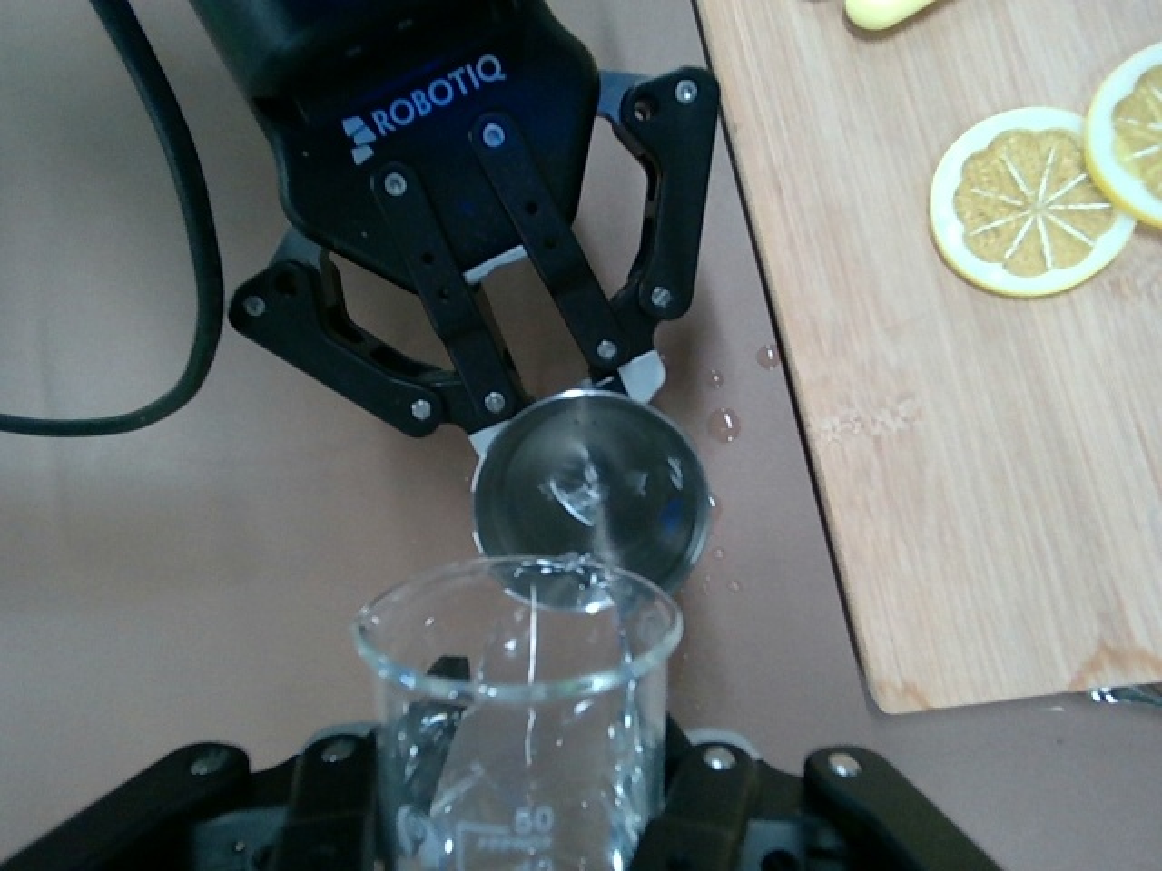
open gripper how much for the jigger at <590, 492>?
Approx. 5.1 cm

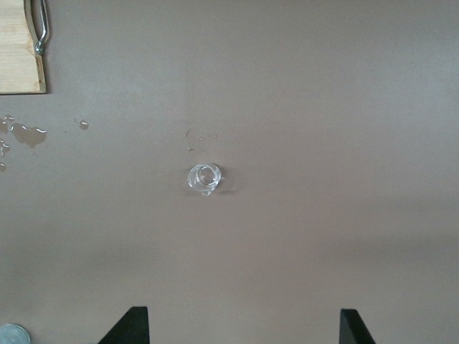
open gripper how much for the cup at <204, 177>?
Approx. 5.7 cm

